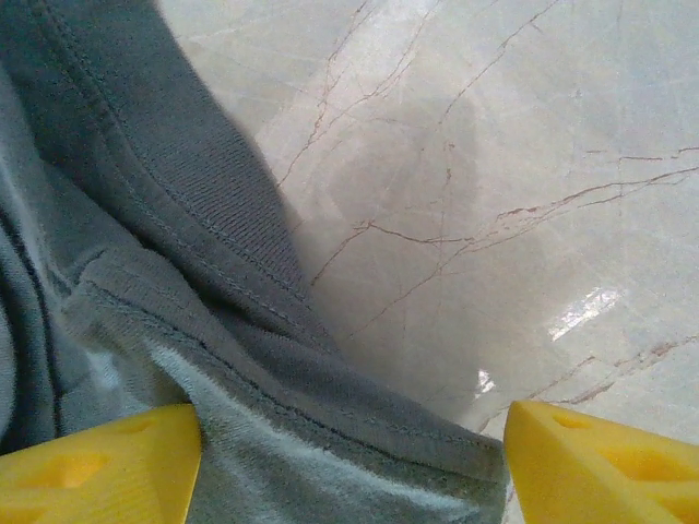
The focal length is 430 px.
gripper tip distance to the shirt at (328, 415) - 0.9 centimetres
